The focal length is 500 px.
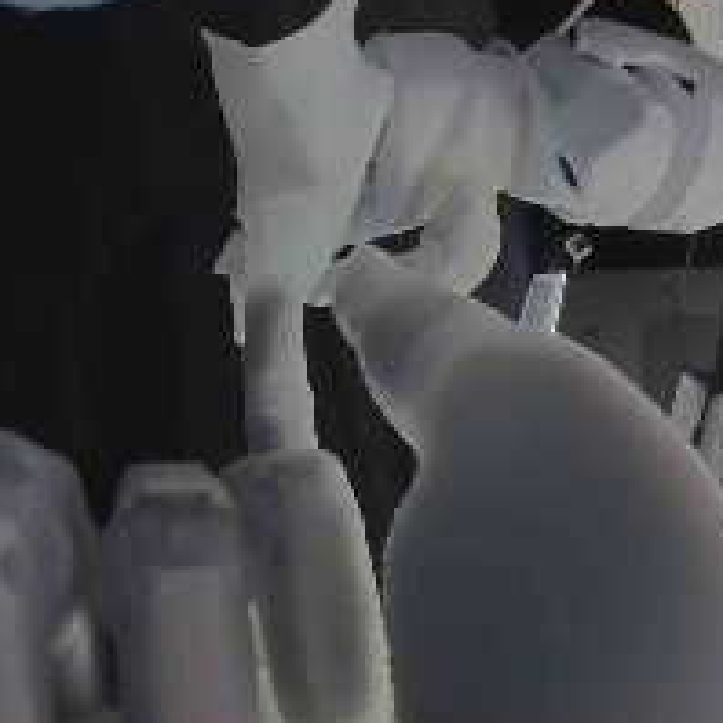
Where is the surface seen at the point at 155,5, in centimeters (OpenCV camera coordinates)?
(-34.6, -48.4, 71.4)

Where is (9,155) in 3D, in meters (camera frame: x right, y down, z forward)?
(-0.457, -0.224, 0.531)

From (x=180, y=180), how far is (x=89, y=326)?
259 millimetres

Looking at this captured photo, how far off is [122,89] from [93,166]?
11.7 cm

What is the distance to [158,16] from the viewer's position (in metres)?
0.72

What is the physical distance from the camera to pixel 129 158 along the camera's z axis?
0.69 metres

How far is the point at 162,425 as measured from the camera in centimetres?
74.1

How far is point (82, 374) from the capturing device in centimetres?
62.9

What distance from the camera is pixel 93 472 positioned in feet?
2.08

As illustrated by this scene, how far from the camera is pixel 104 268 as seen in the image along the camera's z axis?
662mm

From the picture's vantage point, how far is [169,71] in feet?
2.46

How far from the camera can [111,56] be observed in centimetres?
65.4

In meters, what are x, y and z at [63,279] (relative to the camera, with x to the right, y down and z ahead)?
(-0.411, -0.098, 0.609)

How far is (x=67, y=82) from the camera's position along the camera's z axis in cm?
59.6

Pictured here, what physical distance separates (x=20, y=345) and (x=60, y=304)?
0.07 m

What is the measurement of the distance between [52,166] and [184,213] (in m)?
0.24

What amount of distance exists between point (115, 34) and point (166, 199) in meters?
0.23
